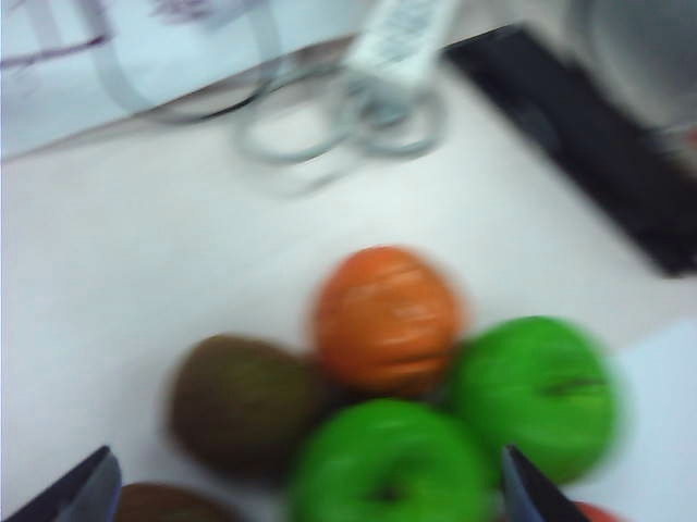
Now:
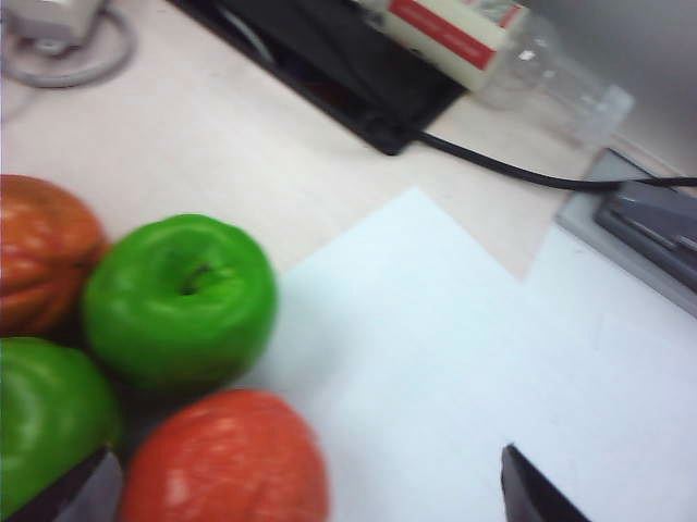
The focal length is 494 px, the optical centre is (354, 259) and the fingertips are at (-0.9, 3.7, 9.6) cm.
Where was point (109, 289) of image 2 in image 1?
[490, 376]
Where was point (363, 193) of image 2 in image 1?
[644, 310]
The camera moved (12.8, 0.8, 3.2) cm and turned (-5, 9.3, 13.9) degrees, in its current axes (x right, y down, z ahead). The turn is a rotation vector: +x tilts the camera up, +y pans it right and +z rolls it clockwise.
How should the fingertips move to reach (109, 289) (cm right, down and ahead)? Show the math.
Match in image 1: (490, 376)
Lens distortion: small
Corrected for the turn = (490, 376) rotated by (5, -9.3, -13.9) degrees = (424, 304)
Shift in x = 424 - 109 = 315 px
Pixels from centre = 424 - 354 = 70 px
Depth = (focal length · move right - pixels from centre · move ahead) / shift = (494 · 12.8 - 70 · 3.2) / 315 = (6323.2 - 224) / 315 = 6099.2 / 315 = 19.4 cm
Right of the camera = (x - centre x) · depth / focal length = (109 - 354) · 19.4 / 494 = -9.6 cm
Down from the camera = (y - centre y) · depth / focal length = (289 - 259) · 19.4 / 494 = 1.2 cm
Offset = (right, down, depth) - fingertips = (-9.6, 1.2, 19.4) - (-0.9, 3.7, 9.6) = (-8.7, -2.5, 9.8) cm
Is that point where the fingertips would close? no
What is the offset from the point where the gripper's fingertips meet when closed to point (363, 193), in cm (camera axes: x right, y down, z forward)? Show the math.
Match in image 1: (644, 310)
Lens distortion: small
Corrected for the turn = (644, 310) rotated by (5, -9.3, -13.9) degrees = (544, 208)
Shift in x = 544 - 363 = 181 px
Pixels from centre = 544 - 354 = 190 px
Depth = (focal length · move right - pixels from centre · move ahead) / shift = (494 · 12.8 - 190 · 3.2) / 181 = (6323.2 - 608) / 181 = 5715.2 / 181 = 31.6 cm
Right of the camera = (x - centre x) · depth / focal length = (363 - 354) · 31.6 / 494 = 0.6 cm
Down from the camera = (y - centre y) · depth / focal length = (193 - 259) · 31.6 / 494 = -4.2 cm
Offset = (right, down, depth) - fingertips = (0.6, -4.2, 31.6) - (-0.9, 3.7, 9.6) = (1.5, -7.9, 22.0) cm
Is that point where the fingertips would close? no
